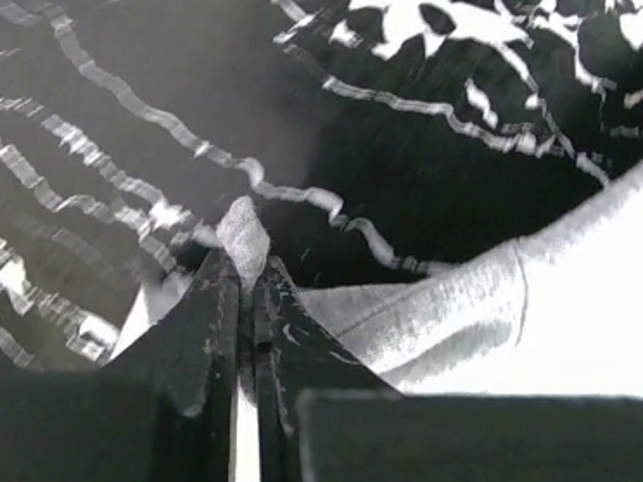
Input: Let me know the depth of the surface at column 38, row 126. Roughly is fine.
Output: ~8 inches
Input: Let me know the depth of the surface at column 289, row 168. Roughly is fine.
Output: ~7 inches
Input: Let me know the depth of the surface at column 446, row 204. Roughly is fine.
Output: ~7 inches
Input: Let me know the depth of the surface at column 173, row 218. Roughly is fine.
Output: ~8 inches
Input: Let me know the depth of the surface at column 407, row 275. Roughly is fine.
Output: ~8 inches
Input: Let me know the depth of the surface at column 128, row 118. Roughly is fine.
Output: ~8 inches
